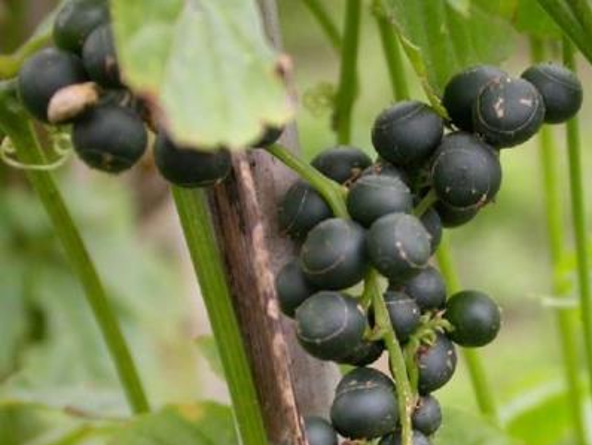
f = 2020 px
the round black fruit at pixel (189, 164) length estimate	1.3 centimetres.
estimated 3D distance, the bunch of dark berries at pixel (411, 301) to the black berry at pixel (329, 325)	2.1 centimetres.
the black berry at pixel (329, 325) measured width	1.3 centimetres.
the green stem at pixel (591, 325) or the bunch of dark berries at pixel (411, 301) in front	The bunch of dark berries.
